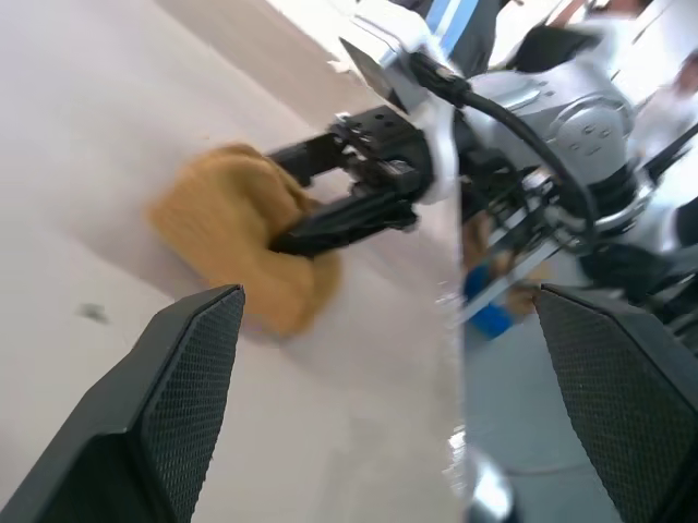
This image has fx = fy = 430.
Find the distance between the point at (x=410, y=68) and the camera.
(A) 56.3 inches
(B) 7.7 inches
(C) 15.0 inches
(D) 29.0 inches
B

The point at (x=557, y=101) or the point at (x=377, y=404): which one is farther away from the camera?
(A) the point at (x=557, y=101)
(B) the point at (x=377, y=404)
A

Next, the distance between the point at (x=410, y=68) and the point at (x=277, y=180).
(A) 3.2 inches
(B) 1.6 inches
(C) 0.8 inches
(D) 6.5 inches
A

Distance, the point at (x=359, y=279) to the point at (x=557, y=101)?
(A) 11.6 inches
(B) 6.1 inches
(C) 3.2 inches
B

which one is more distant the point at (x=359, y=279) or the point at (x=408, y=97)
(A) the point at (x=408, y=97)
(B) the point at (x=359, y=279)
B

